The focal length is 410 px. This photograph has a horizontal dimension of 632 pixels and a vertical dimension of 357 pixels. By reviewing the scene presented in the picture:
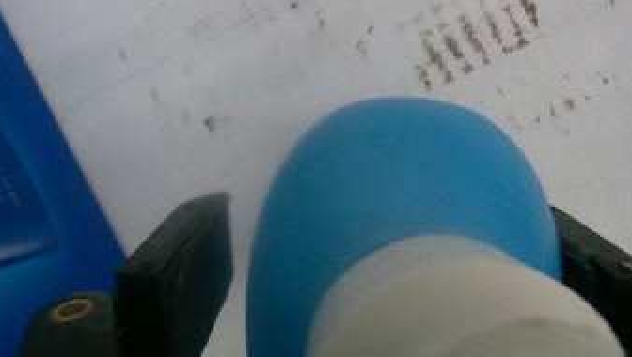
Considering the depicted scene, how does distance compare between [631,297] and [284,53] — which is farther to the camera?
[284,53]

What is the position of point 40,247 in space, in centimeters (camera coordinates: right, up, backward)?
(-11.3, -2.8, -16.7)

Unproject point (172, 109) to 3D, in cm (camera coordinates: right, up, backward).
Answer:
(-7.7, 3.7, -22.1)

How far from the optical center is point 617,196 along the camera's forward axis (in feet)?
0.743

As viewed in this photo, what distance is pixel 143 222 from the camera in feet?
0.739

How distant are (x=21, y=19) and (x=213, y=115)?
0.110m

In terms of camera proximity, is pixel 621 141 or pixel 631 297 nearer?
pixel 631 297

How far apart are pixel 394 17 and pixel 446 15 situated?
0.028 meters

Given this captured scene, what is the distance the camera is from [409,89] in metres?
0.221

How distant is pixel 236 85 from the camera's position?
22.0 cm

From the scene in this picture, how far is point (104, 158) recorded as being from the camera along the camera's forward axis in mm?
222

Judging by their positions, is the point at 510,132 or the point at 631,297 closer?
the point at 631,297

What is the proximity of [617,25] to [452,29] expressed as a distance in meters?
0.090

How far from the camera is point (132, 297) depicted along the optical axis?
0.068m

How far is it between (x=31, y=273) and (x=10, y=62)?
11.2cm

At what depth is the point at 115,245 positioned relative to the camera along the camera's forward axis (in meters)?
0.221

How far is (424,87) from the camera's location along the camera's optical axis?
0.221 metres
